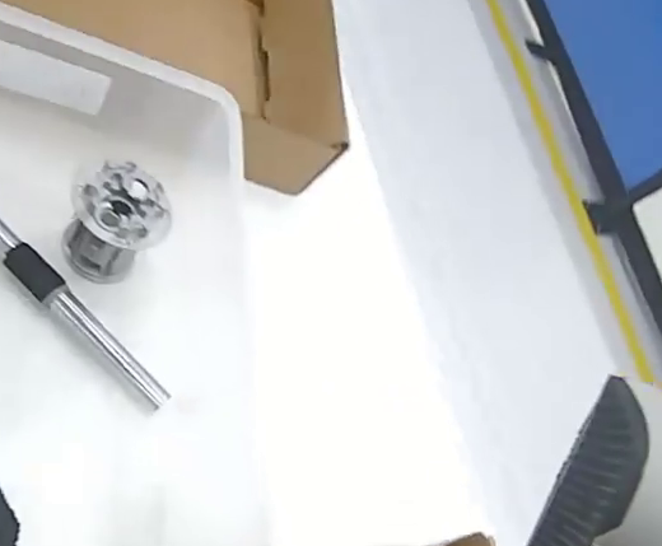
nearer item, the point at [200, 264] vs the point at [442, 8]	The point at [200, 264]
nearer item, the point at [616, 238] vs the point at [410, 401]	The point at [410, 401]
nearer item, the point at [251, 135] vs the point at [311, 527]	The point at [311, 527]
depth of the point at [532, 228]	170 cm
the point at [442, 8] to the point at [616, 238] straight line	88 cm
dist the point at [410, 401] to the point at [251, 135]	23 cm
